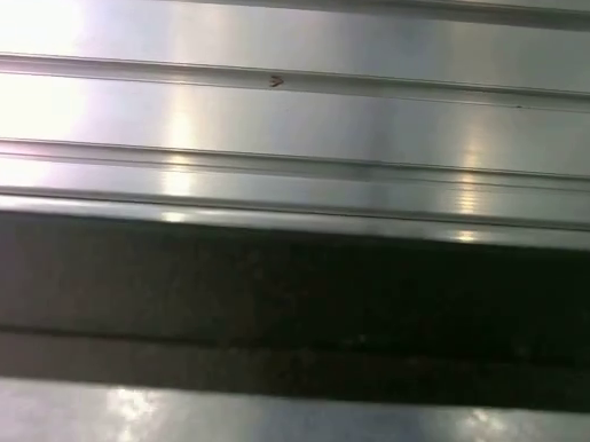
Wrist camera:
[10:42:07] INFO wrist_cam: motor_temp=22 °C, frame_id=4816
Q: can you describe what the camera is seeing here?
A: it's a close view of a shiny, silver metal surface with long grooves running across it. a wide dark band crosses the lower part of the picture, with another strip of bright metal below it. there are soft light reflections on the metal and a small brownish mark in one of the grooves.
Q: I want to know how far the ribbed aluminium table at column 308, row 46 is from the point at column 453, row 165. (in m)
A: Roughly 0.088 m
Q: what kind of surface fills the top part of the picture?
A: shiny silver metal with grooves
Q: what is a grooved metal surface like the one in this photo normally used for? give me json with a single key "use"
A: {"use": "supporting or mounting things, such as on a workbench or machine bed"}
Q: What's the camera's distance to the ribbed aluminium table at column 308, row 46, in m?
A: Roughly 0.213 m
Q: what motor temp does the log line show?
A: the log shows a motor temp of 22 °c.
